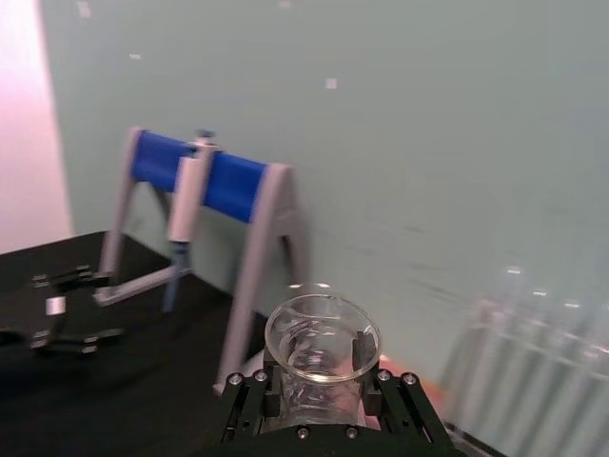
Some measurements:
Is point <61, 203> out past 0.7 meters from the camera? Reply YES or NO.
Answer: YES.
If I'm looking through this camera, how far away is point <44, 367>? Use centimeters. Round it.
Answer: 46 centimeters.
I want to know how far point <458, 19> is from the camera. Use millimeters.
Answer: 339 millimeters.
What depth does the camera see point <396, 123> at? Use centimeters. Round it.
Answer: 40 centimeters.
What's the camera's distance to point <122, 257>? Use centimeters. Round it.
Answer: 74 centimeters.
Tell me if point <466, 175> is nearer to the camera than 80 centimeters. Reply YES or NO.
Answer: YES.
